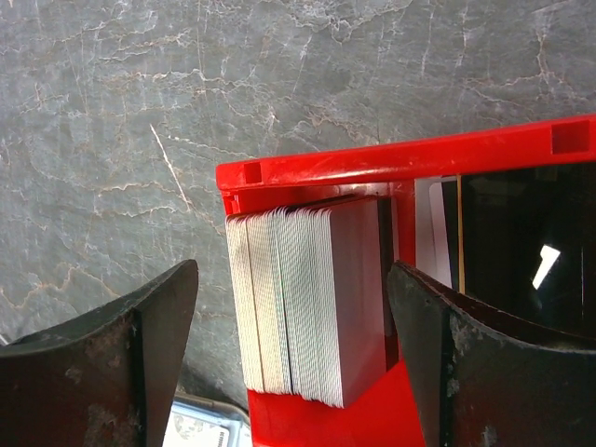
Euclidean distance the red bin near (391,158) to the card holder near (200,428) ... 24.8 cm
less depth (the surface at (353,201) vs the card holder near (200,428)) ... The surface at (353,201)
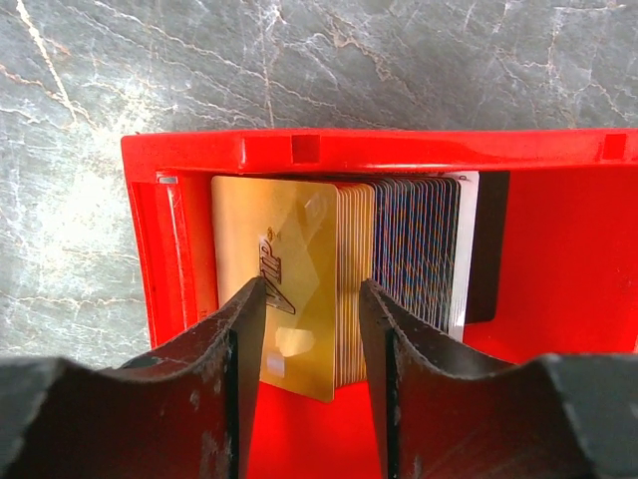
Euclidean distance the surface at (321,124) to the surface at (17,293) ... 15.1 cm
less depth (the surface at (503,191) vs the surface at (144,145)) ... The surface at (144,145)
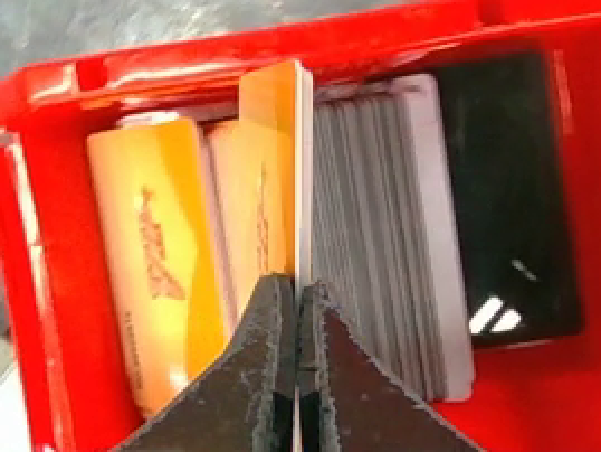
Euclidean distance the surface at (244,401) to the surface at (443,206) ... 13.7 cm
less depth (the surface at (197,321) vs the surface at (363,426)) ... The surface at (363,426)
